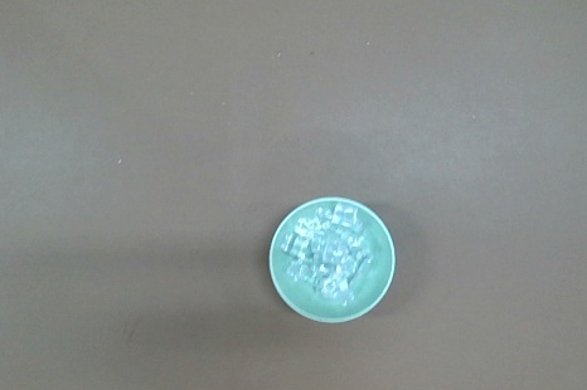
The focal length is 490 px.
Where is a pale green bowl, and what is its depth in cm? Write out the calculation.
Pixel: (369, 287)
Endpoints: (270, 260), (394, 260)
Span in pixels = 394 − 270 = 124 px
Real span ≈ 13.6 cm
Distance = focal length × real span / span in pixels = 490 × 13.6 / 124 = 53.7 cm
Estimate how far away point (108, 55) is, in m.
0.551
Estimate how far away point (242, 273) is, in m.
0.579
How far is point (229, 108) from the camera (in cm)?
55.7
